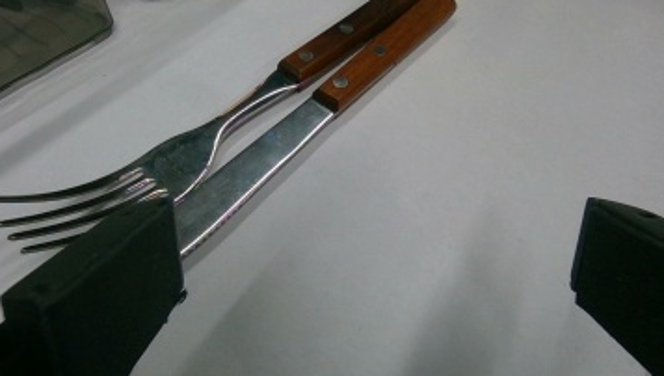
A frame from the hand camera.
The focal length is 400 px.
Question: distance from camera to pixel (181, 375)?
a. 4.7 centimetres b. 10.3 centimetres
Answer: b

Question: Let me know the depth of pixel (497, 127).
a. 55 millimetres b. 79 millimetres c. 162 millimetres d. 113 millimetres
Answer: c

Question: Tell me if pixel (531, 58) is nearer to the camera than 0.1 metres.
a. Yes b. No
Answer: b

